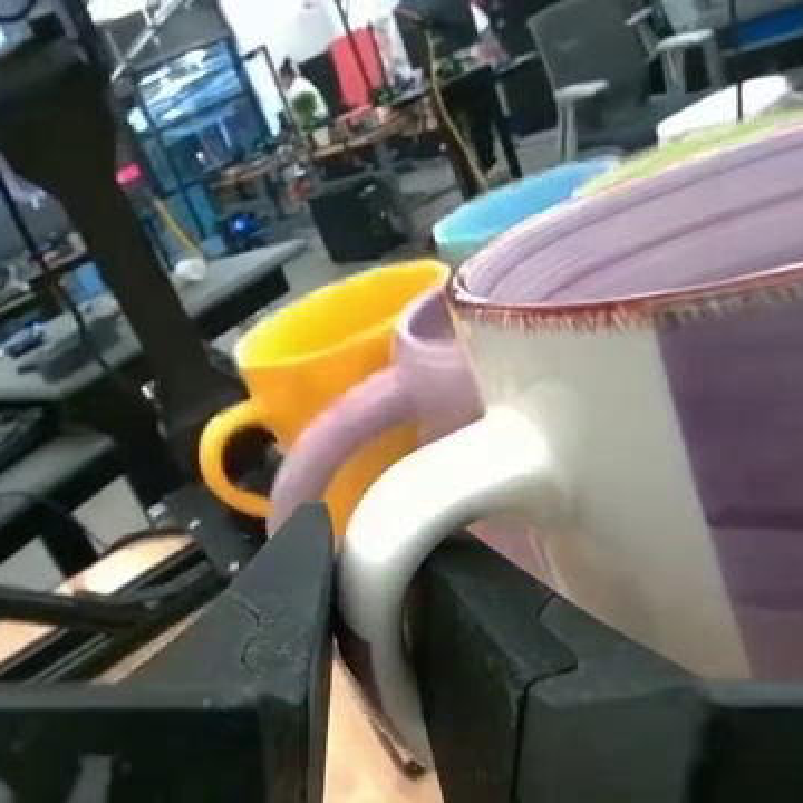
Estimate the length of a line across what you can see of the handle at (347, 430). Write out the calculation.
Real size ~ 4.9 cm
Endpoints: (270, 501), (403, 381)
Size in the image = sqrt((403 - 270)**2 + (501 - 381)**2) = 179 px
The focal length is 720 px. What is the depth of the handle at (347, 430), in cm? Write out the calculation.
Depth = focal length * real size / size in the image = 720 * 4.9 / 179 = 19.7 cm
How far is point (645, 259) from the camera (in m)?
0.132
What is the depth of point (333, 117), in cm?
528.3
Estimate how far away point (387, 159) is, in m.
4.909
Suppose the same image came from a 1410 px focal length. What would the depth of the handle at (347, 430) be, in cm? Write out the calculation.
Depth = focal length * real size / size in the image = 1410 * 4.9 / 179 = 38.6 cm
